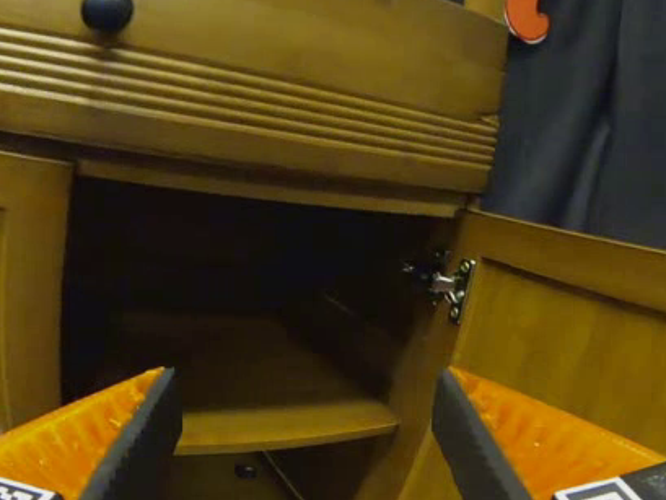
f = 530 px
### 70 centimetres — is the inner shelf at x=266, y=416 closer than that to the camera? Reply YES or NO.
YES.

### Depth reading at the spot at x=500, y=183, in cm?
87.5 centimetres.

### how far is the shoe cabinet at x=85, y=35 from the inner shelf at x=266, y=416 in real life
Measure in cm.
I'd say 33.4 centimetres.

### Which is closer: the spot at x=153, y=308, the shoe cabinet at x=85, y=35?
The shoe cabinet at x=85, y=35.

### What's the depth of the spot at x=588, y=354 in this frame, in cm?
It's roughly 25.4 centimetres from the lens.

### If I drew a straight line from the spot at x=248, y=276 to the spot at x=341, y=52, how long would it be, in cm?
I get 41.9 centimetres.

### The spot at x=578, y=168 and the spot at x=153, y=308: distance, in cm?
Approximately 76.7 centimetres.

